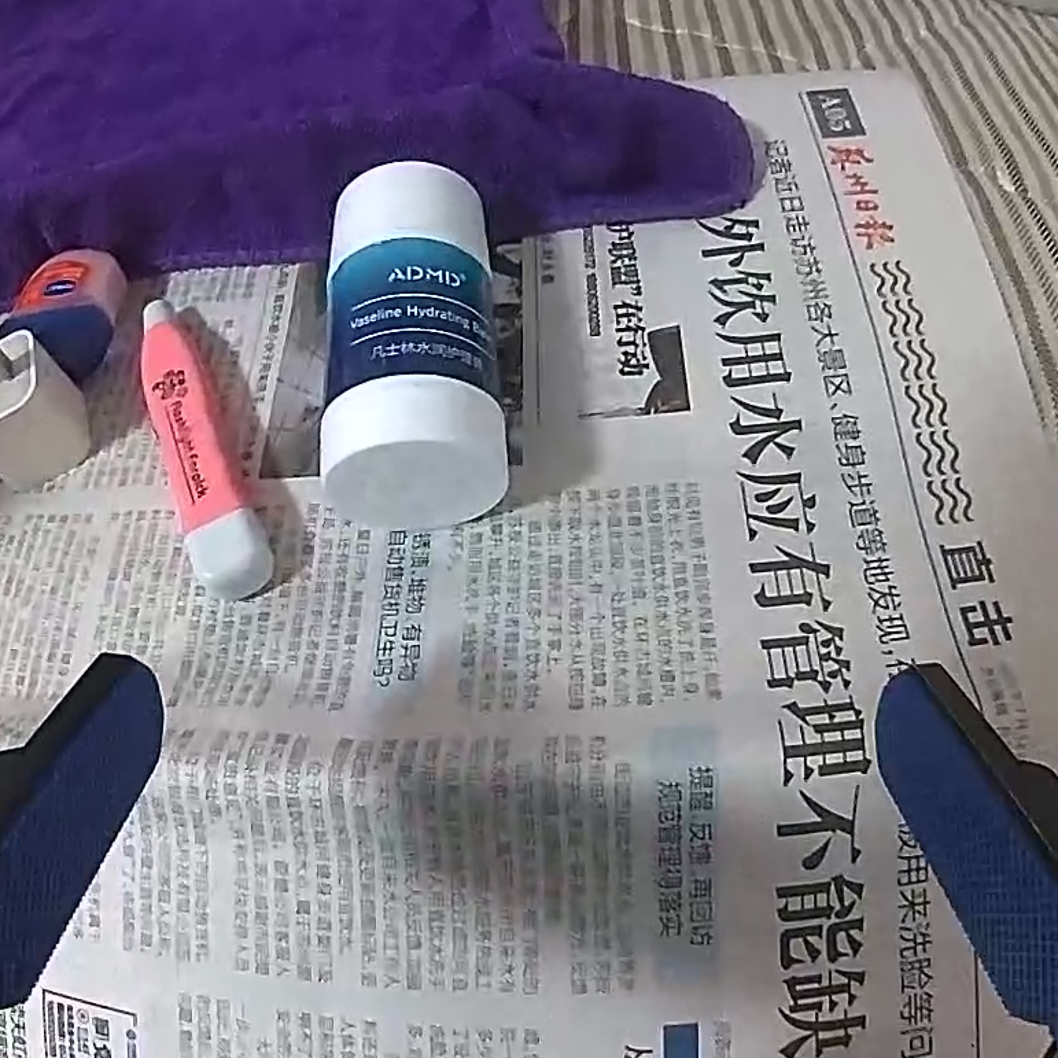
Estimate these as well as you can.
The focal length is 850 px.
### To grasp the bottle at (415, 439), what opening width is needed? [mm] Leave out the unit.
32

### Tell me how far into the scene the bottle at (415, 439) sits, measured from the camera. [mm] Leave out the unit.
146

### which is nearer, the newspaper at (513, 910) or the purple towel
newspaper

